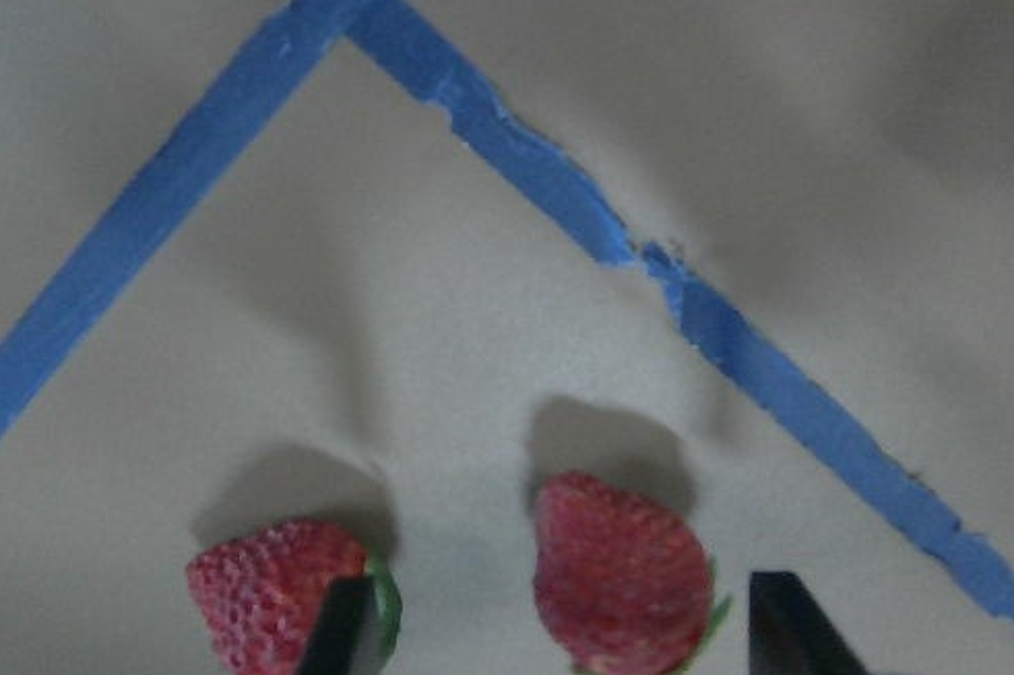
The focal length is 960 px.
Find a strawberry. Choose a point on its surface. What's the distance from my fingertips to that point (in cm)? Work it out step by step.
Where the fingertips would meet: pixel (561, 622), depth ≈ 16.0 cm
Strawberry: pixel (624, 583), depth ≈ 15.7 cm
Ahead = object depth - fingertip depth = 15.7 - 16.0 = -0.3 cm
Right of the fingertips ≈ 1.0 cm
Down from the fingertips ≈ -0.8 cm
Total distance = √(ahead² + right² + down²) = √((-0.3)² + 1.0² + (-0.8)²) = 1.3 cm
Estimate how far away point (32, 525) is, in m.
0.18
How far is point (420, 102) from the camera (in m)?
0.15
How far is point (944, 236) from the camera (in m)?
0.15
